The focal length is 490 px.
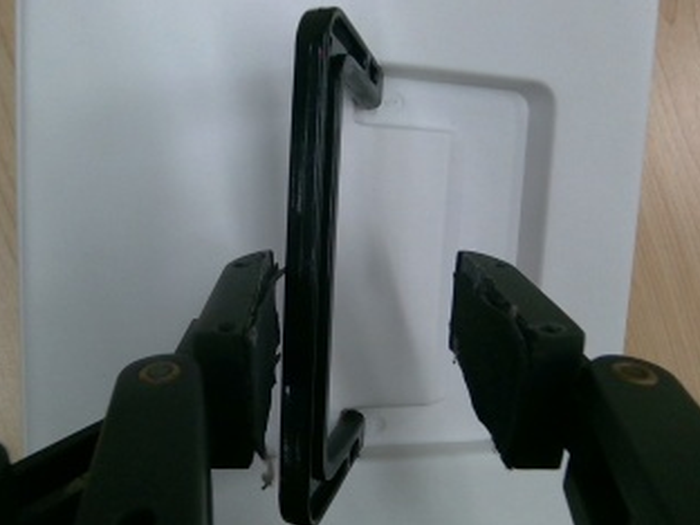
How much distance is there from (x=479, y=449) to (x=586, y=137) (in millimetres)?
106

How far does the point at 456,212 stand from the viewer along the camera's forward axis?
0.516 ft

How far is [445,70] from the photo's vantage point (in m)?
0.143

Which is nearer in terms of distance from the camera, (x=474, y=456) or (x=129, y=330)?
(x=129, y=330)

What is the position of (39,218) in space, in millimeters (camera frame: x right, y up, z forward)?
(-88, 12, 132)

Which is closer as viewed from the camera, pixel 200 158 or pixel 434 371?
pixel 200 158

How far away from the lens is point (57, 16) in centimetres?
12.3

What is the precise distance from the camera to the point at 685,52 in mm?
182

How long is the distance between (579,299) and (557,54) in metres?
0.078

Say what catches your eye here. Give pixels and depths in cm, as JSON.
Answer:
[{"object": "lid", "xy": [144, 164], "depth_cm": 12.9}]

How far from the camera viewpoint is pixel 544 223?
156 mm

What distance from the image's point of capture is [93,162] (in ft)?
0.416

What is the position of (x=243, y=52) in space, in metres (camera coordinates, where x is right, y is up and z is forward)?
(-0.029, 0.057, 0.130)

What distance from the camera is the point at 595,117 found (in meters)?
0.159

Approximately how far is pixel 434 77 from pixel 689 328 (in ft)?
0.471

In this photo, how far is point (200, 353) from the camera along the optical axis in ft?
0.233

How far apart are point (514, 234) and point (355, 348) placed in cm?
6.5

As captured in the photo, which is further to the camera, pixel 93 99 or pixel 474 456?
pixel 474 456
